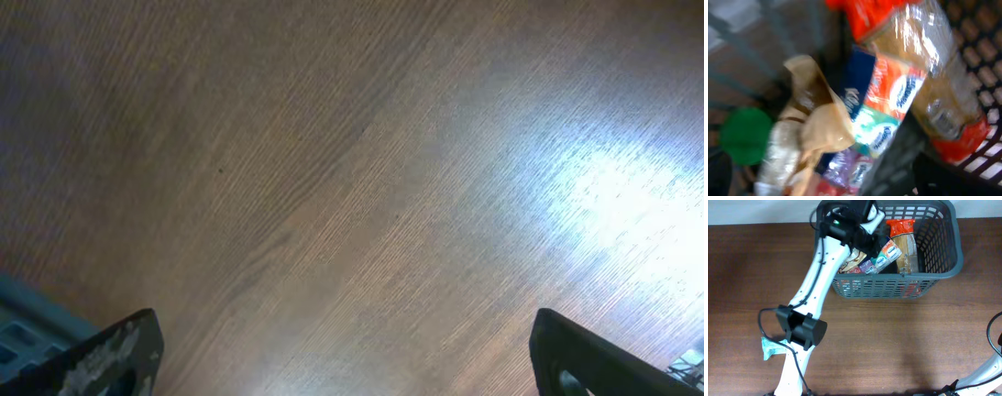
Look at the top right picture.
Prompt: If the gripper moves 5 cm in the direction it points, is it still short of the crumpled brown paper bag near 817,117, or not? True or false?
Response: True

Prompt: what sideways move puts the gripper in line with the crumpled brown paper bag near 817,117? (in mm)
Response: Left: 10 mm

